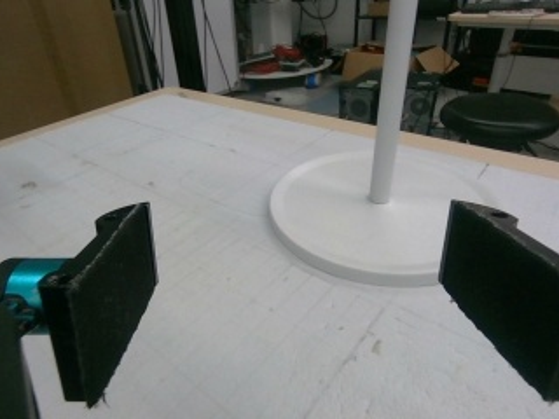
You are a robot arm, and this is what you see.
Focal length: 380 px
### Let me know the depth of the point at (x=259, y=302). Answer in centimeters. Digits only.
27.1

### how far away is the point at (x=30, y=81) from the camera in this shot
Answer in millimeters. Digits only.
1713

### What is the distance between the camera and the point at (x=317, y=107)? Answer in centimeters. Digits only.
262.9

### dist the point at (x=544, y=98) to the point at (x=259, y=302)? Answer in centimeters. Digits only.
197.6

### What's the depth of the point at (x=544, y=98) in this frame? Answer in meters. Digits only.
1.747

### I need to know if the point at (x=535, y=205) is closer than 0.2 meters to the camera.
no

